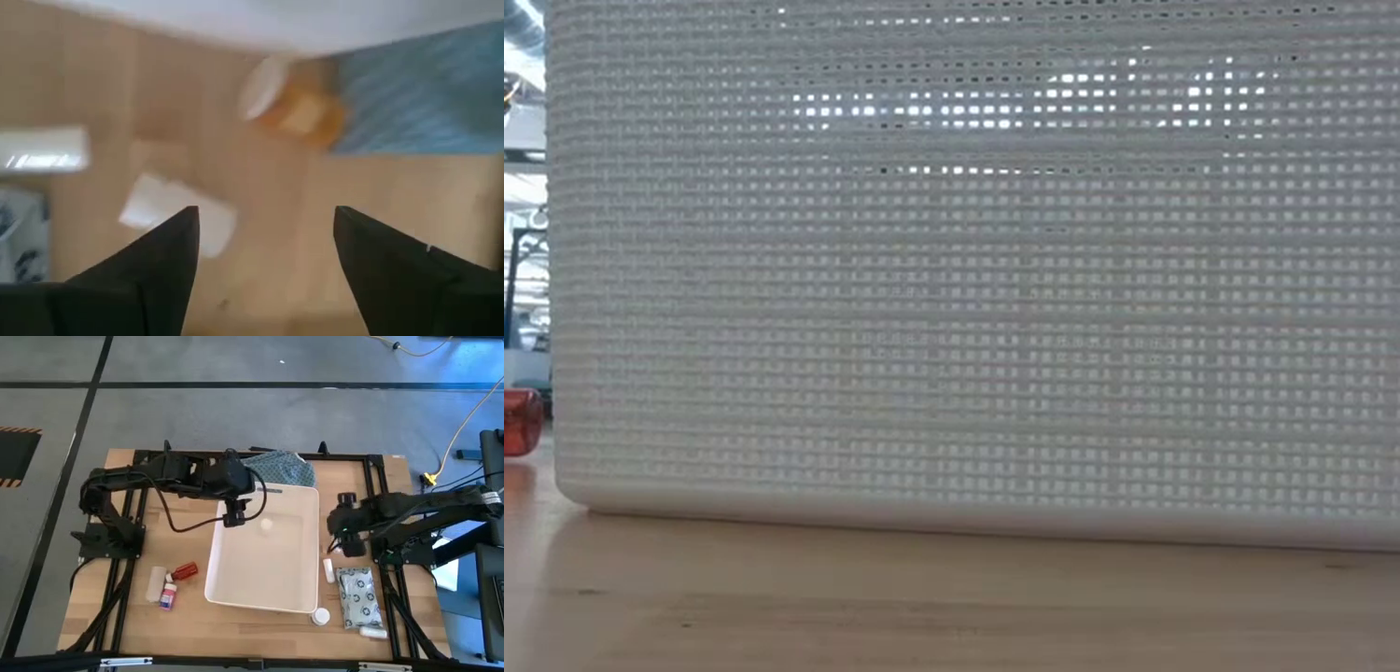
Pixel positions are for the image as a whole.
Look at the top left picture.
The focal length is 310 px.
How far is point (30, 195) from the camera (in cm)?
19.7
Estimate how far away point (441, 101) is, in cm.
22.7
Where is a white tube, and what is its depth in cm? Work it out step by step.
Location: (14, 150)
Endpoints: (12, 130), (15, 173)
Span in the image = √((15 − 12)² + (173 − 130)²) = 43 px
Real span ≈ 2.7 cm
Depth = focal length × real span ÷ span in the image = 310 × 2.7 ÷ 43 = 19.5 cm
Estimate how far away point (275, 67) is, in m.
0.23
